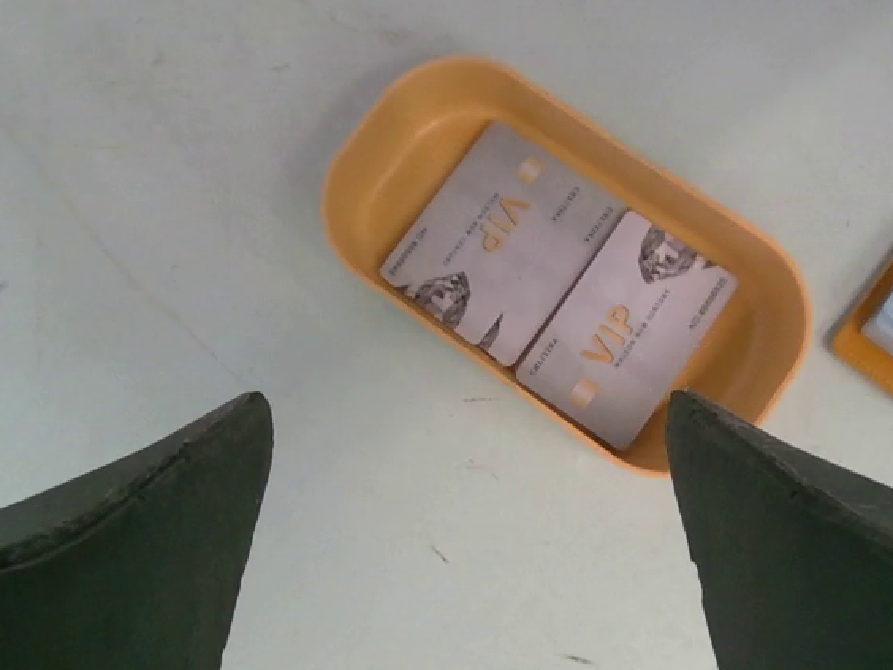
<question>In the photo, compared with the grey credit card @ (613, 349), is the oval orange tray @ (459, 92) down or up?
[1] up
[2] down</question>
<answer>1</answer>
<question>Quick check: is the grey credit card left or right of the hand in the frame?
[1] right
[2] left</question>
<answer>1</answer>
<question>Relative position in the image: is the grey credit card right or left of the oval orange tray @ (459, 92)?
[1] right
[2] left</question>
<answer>1</answer>
